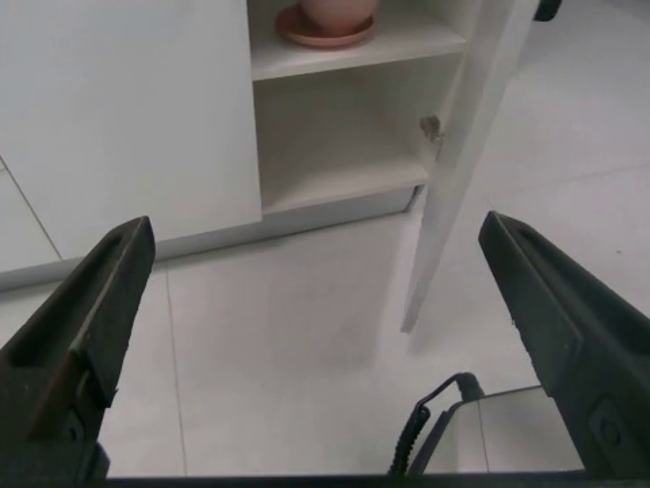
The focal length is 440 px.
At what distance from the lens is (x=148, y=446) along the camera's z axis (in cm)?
67.0

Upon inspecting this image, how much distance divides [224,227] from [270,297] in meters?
0.16

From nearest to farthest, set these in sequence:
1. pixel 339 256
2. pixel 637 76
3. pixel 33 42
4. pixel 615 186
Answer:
1. pixel 33 42
2. pixel 339 256
3. pixel 615 186
4. pixel 637 76

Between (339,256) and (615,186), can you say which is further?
(615,186)

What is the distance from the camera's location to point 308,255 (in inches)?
37.45

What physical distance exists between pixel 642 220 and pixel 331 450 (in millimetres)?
930

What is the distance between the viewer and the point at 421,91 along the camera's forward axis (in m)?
0.91

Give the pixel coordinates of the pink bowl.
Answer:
(336, 10)

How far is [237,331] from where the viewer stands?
0.82 metres

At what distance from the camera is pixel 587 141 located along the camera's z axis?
1.32m

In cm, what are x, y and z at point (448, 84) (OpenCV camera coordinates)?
(21.9, -28.4, 82.7)

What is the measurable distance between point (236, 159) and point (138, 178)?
0.16 meters

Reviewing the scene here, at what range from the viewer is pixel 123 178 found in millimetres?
693

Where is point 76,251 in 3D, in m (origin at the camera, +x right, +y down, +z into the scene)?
(-0.441, 0.013, 0.759)

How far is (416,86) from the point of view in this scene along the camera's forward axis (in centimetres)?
92.4

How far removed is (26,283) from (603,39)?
2.06 meters

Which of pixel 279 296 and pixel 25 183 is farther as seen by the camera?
pixel 279 296

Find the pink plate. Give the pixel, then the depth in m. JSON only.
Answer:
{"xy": [291, 27], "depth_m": 0.737}

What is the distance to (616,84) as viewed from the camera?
155.7 cm
